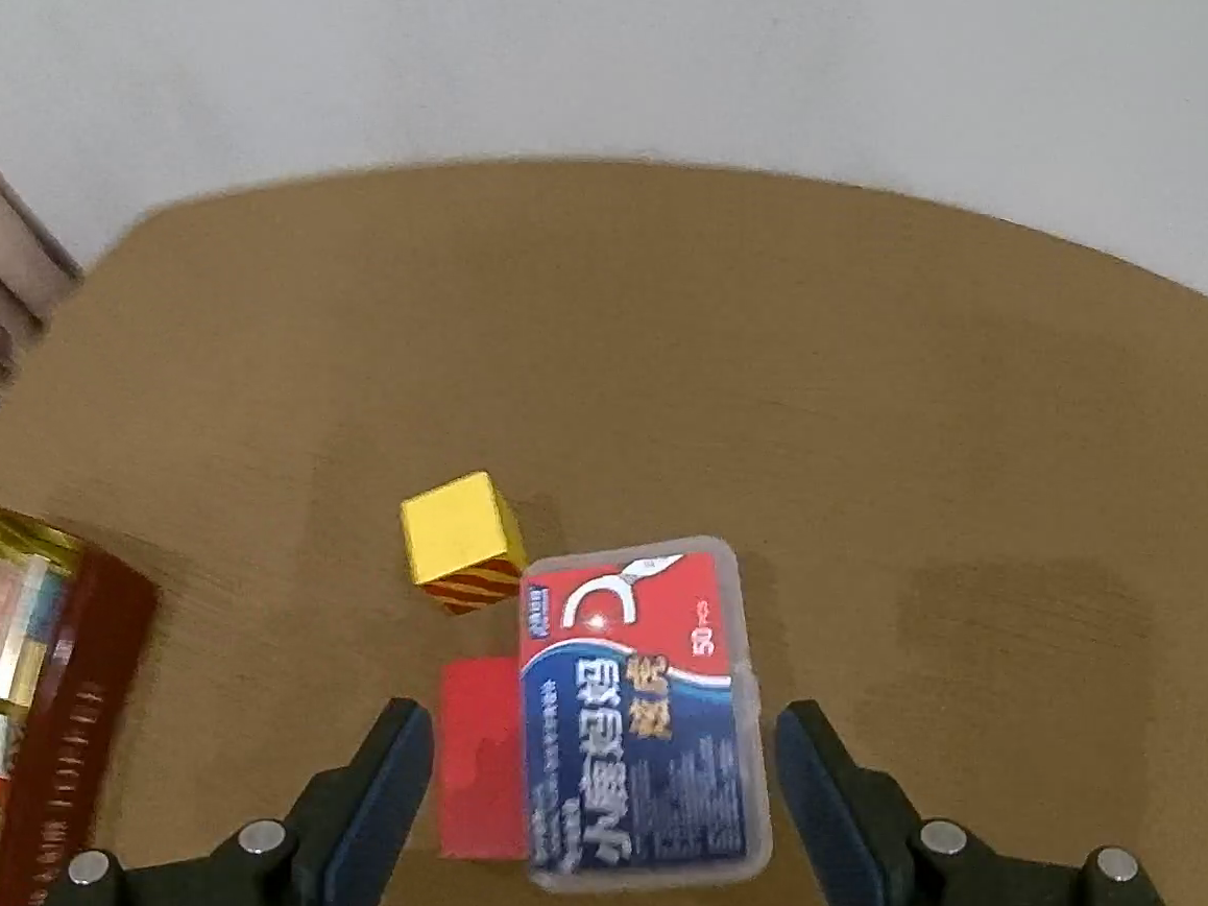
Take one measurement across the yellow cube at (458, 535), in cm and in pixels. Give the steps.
True size ~ 3.7 cm
Opposite edges: (440, 485), (484, 606)
Apparent size = sqrt((484 - 440)**2 + (606 - 485)**2) = 129 px
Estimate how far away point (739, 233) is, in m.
0.245
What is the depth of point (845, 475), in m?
0.188
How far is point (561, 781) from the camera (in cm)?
12.9
